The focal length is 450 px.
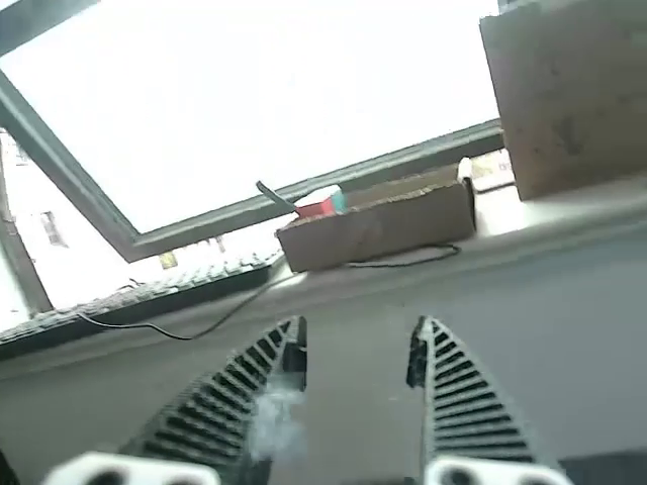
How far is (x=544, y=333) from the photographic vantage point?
42.3 centimetres

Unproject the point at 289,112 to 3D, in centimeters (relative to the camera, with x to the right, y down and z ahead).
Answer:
(-7.4, -21.4, 75.0)

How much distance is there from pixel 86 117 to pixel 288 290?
579mm

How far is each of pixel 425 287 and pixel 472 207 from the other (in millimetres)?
90

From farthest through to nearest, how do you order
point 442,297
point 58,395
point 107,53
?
point 107,53 → point 58,395 → point 442,297

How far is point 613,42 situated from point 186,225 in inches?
29.55

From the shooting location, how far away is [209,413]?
3.50 inches

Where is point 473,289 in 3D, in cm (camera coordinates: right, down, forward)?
(12.9, 4.3, 42.4)

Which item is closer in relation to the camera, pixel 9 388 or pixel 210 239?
pixel 9 388

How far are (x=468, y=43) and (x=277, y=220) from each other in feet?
1.413

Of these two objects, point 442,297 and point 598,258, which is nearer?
point 598,258

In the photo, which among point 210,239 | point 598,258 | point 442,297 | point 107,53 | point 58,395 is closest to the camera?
point 598,258

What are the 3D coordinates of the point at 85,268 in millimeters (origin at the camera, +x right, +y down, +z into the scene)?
(-471, 48, 866)

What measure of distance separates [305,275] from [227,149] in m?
0.446

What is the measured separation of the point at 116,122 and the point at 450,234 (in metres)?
0.649

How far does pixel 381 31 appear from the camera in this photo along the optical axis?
2.158 ft

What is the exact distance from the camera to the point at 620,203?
1.161 ft

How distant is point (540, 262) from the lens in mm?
399

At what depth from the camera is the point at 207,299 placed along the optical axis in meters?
0.473

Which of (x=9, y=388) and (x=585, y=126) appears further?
(x=9, y=388)

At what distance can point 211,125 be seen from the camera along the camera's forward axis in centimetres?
77.8

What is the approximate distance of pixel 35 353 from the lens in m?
0.539

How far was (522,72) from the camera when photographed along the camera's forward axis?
1.322ft
